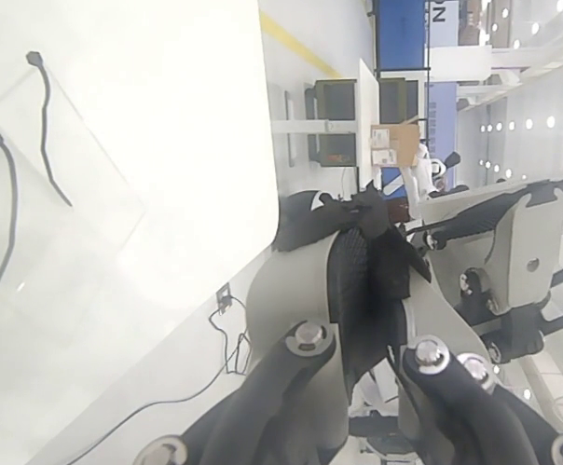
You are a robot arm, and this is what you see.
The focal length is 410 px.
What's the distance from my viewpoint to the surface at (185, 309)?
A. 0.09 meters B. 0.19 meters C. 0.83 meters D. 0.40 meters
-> D
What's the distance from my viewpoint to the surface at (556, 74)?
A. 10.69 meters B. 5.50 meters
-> B
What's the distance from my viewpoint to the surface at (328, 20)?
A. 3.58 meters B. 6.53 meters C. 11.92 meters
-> A
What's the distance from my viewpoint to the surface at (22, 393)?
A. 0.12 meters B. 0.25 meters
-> B
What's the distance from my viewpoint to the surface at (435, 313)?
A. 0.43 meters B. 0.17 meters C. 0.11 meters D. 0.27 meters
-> C
